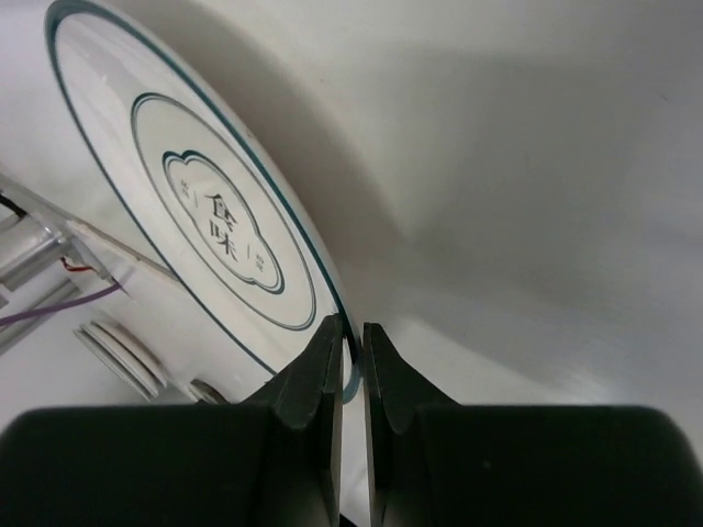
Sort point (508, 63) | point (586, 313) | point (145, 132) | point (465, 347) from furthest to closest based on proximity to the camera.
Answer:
point (145, 132) → point (465, 347) → point (586, 313) → point (508, 63)

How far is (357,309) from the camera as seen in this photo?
0.587 feet

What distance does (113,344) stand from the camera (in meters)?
0.773

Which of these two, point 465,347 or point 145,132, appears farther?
point 145,132

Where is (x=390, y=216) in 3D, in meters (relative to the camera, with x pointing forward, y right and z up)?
(0.127, 0.009, 0.015)

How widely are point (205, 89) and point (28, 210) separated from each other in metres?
0.472

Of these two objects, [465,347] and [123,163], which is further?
[123,163]

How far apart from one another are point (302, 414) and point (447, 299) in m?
0.078

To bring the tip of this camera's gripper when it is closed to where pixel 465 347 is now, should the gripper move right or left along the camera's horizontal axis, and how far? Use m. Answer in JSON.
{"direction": "right", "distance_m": 0.040}

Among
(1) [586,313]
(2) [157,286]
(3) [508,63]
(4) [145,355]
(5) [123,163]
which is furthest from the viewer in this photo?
(4) [145,355]

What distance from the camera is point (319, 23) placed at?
3.77 inches

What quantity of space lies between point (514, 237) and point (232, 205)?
4.53 inches

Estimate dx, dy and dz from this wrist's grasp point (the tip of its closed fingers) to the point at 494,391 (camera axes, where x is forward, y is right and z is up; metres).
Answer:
(0.013, 0.053, -0.024)

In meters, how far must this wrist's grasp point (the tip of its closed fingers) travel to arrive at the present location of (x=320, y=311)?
0.035

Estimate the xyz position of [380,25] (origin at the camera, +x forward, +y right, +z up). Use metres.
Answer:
(0.087, 0.004, 0.050)

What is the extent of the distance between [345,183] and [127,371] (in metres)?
0.808

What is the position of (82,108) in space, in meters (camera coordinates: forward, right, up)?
(0.191, -0.124, 0.072)

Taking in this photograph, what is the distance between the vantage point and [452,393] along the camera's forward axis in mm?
184

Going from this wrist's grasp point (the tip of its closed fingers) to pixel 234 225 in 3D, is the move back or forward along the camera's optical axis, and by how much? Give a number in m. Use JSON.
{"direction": "forward", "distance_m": 0.037}

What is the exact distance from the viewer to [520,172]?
3.62 inches

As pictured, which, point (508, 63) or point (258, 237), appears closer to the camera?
point (508, 63)

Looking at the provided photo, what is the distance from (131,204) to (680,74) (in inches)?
9.53

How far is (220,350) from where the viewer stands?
427 mm

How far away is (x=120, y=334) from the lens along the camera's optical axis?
2.574ft

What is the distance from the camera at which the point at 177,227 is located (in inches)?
9.17

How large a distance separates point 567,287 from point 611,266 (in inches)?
0.53

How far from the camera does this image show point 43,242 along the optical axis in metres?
0.473
